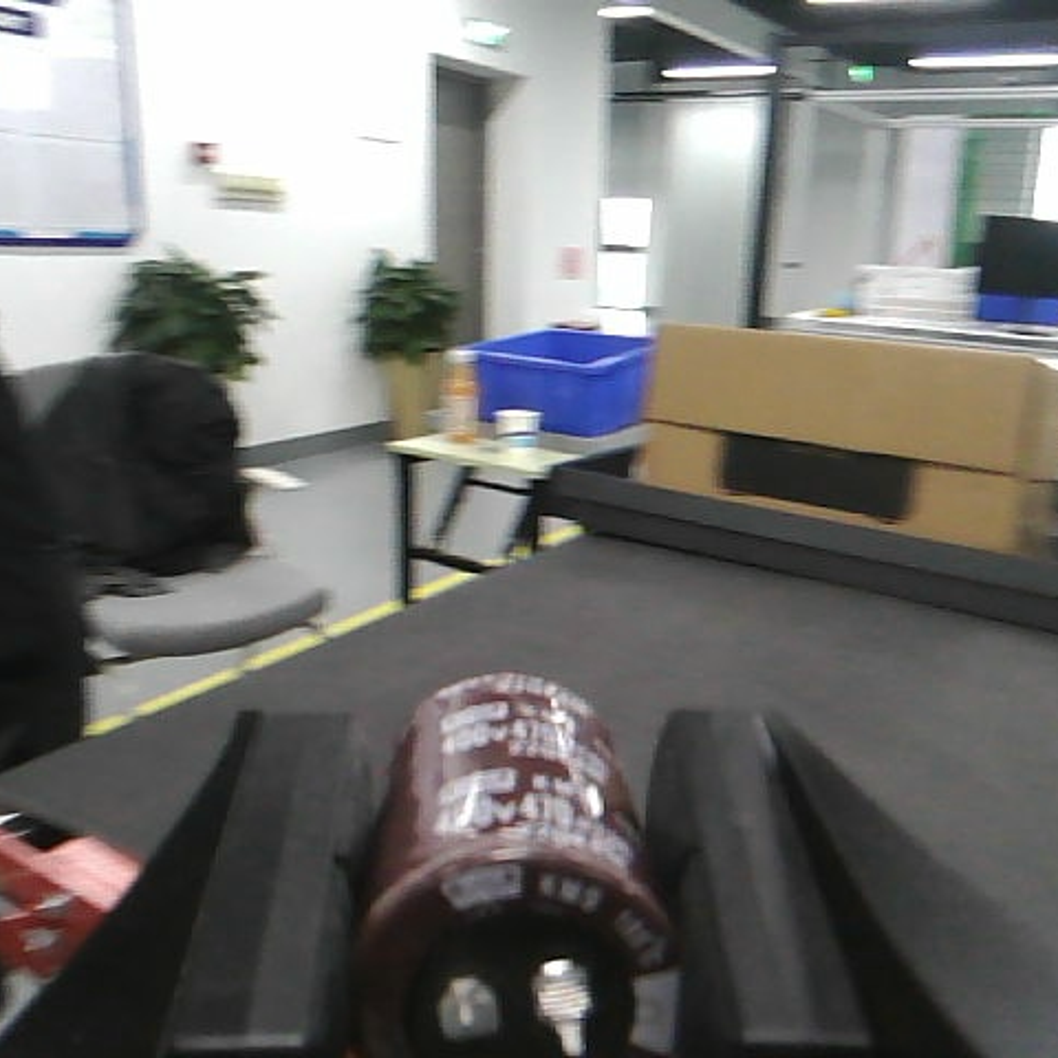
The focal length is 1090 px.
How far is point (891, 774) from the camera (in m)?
0.82
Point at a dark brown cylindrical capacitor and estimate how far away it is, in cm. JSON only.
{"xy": [516, 937], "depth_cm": 9.1}
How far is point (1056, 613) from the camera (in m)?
1.10
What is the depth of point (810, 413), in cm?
132.7
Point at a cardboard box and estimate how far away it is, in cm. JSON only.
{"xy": [933, 441], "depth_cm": 125.7}
